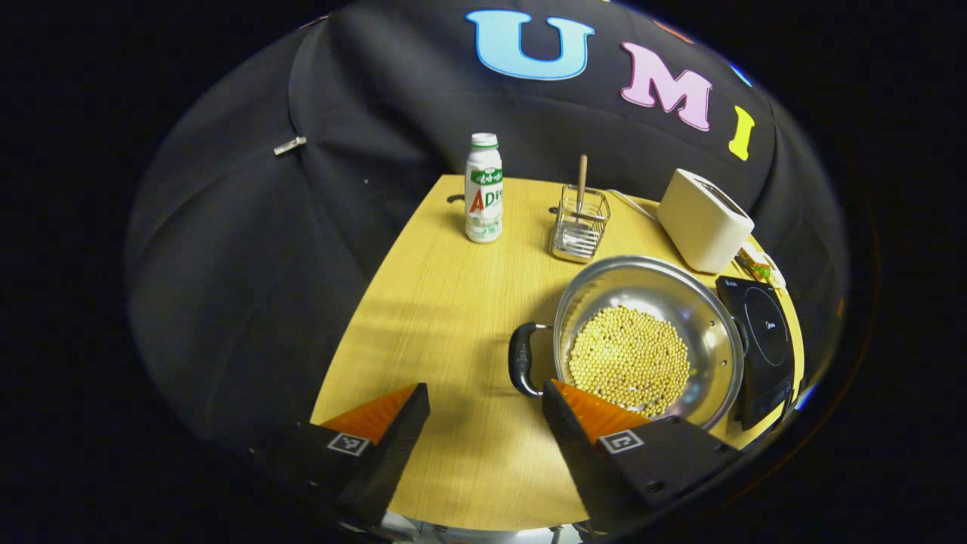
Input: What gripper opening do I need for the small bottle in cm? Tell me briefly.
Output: The small bottle: about 5.5 cm.
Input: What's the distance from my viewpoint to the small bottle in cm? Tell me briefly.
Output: Depth: 30.6 cm.
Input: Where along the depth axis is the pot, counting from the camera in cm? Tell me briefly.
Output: About 29.4 cm from the camera.
